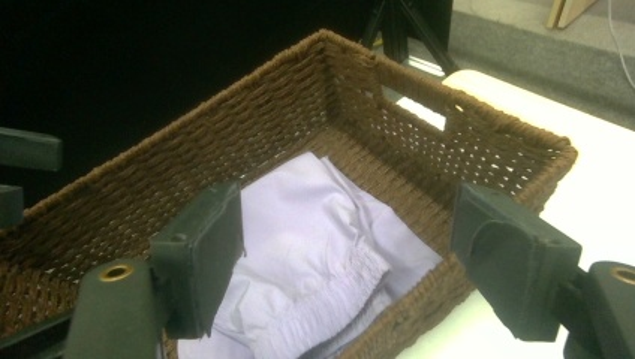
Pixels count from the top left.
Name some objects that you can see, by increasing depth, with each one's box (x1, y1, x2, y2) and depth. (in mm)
- brown wicker basket: [0, 31, 577, 358], 341 mm
- black tripod: [361, 0, 458, 75], 1307 mm

